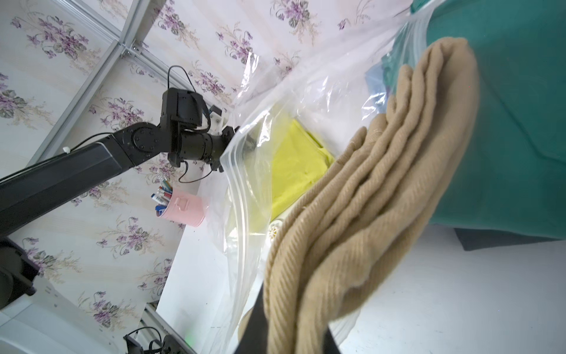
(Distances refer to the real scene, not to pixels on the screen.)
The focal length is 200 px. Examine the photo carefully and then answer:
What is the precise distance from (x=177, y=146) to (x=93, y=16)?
589mm

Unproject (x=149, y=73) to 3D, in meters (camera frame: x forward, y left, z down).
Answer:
(0.732, 0.500, -0.354)

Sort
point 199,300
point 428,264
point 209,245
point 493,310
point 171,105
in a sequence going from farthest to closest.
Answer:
point 209,245 → point 199,300 → point 171,105 → point 428,264 → point 493,310

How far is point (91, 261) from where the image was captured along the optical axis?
1.911 feet

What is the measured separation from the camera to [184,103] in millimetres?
394

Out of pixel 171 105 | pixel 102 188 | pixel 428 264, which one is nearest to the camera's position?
pixel 428 264

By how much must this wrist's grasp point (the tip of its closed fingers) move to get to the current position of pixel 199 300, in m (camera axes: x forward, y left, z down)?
(0.398, 0.214, 0.239)

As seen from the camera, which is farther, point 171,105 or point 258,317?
point 171,105

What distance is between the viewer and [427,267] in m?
0.24

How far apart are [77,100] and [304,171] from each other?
68.6 cm

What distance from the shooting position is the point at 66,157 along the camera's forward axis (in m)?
0.28

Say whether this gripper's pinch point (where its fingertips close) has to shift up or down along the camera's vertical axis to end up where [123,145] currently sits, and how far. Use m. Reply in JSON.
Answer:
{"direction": "up", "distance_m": 0.097}

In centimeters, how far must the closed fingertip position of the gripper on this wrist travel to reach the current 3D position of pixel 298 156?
31.0

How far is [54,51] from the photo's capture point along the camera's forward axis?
0.56m

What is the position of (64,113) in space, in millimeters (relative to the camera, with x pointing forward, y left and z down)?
(548, 610, -161)

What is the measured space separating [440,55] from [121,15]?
854mm

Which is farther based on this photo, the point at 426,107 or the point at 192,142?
the point at 192,142

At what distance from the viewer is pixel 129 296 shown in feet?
2.09

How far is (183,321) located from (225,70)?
0.72 m

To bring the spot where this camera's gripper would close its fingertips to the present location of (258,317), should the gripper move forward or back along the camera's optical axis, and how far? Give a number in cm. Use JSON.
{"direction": "back", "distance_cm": 2.4}

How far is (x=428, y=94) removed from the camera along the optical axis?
0.10 m

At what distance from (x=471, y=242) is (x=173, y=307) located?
676mm

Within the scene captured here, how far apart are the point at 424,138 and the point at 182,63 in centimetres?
84.5

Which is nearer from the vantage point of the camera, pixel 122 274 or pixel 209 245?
pixel 209 245

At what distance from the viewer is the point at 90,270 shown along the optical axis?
579 millimetres

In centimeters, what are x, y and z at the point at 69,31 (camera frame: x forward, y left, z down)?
(58.5, 63.7, -39.7)

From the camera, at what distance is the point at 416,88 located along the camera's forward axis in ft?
0.35
